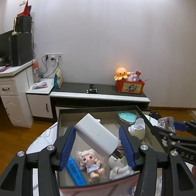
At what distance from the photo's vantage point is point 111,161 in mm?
199

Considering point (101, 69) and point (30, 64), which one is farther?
point (101, 69)

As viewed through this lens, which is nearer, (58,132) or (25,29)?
(58,132)

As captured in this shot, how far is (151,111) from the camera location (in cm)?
167.1

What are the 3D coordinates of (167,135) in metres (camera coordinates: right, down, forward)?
(0.112, 0.060, 0.136)

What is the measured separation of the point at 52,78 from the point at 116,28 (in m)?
1.04

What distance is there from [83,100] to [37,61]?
2.690 feet

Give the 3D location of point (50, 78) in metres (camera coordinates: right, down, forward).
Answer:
(-0.637, -0.269, 1.311)

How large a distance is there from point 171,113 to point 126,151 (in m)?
2.18

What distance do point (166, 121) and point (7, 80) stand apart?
116.3cm

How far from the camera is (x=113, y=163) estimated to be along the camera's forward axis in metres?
0.20

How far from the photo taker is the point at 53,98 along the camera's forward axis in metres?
1.07

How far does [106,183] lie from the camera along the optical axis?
5.82 inches

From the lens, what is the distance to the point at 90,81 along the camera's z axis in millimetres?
1402

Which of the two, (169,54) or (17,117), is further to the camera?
(169,54)

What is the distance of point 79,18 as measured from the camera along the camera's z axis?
976 millimetres

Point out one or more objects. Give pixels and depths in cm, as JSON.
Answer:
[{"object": "box", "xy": [62, 111], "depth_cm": 31.4}, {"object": "white jug", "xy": [138, 128], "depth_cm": 29.5}, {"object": "white plug-in charger", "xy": [97, 139], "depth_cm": 9.8}, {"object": "doll", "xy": [90, 163], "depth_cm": 19.6}]

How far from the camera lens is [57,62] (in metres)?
1.22
